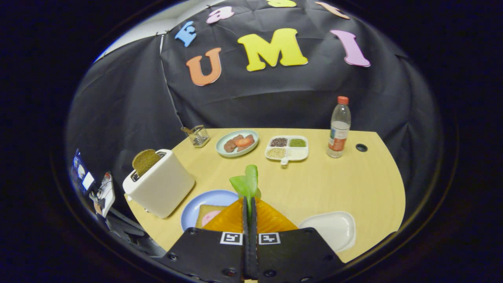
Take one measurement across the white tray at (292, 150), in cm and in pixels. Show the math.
Actual size ≈ 16.5 cm
Opposite edges: (265, 150), (308, 150)
Size in the image = 308 - 265 = 43 px
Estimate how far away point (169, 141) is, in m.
0.92
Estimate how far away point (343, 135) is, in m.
0.32
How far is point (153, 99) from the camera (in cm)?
71.5
